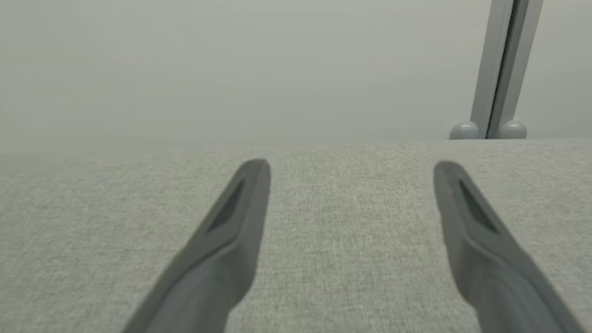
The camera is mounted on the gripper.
Input: More than 30 cm between the camera and the surface at column 292, row 249? Format: JSON
Output: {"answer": false}
Input: What is the depth value of the surface at column 332, row 65, in centimeters? Format: JSON
Output: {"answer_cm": 53.7}
Input: The grey post @ column 519, row 16 — depth, in centimeters? Format: JSON
Output: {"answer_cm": 50.5}
